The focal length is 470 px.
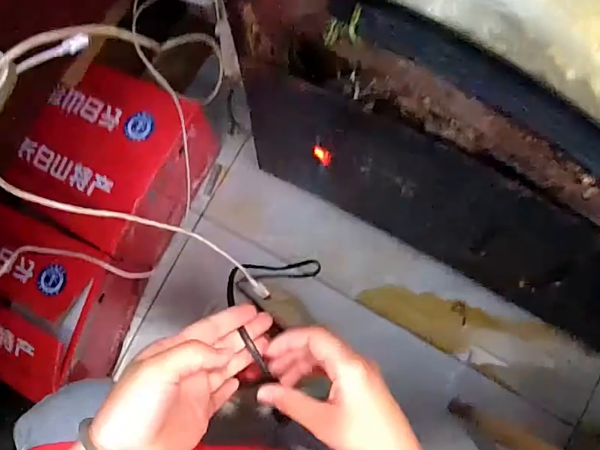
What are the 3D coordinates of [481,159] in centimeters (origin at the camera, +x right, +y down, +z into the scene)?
(17.6, -6.5, 42.5)

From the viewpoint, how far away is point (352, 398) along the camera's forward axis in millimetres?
301

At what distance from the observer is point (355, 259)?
0.735 meters

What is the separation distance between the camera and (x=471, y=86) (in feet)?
1.155

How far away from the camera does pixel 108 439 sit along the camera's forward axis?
0.232 meters

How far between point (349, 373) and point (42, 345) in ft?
1.434

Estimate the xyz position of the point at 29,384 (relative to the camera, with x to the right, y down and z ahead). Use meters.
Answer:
(-0.365, 0.211, 0.524)

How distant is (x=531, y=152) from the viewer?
371 millimetres

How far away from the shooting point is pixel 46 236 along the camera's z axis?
22.10 inches

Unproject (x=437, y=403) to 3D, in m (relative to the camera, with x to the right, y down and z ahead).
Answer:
(0.248, 0.308, 0.750)

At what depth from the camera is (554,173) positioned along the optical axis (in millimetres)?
372

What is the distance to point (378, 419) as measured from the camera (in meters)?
0.297

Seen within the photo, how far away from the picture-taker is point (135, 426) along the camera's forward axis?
0.239 metres
